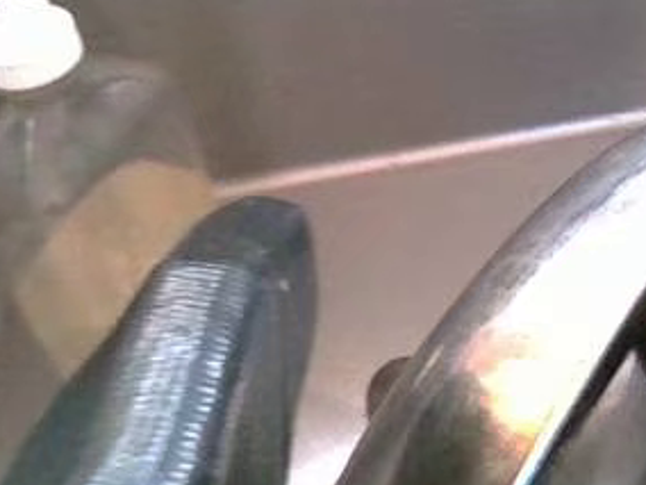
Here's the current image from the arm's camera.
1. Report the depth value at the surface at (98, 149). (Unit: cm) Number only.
28.8
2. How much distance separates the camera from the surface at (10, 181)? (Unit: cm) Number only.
28.3
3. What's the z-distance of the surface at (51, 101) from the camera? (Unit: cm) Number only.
27.3
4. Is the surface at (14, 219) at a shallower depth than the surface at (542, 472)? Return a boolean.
False
